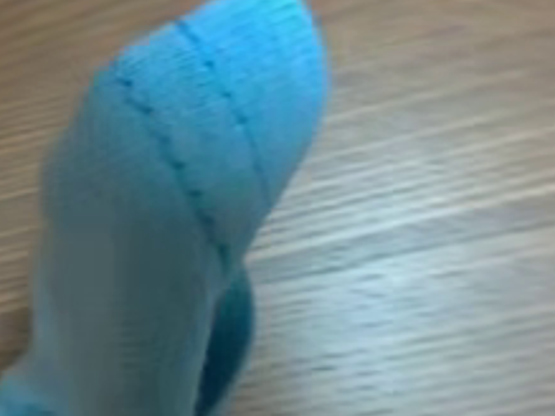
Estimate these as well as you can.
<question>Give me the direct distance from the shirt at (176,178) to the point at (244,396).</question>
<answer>~0.226 meters</answer>
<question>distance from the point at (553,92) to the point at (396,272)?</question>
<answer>~0.088 meters</answer>
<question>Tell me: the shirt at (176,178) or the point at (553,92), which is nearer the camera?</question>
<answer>The shirt at (176,178)</answer>
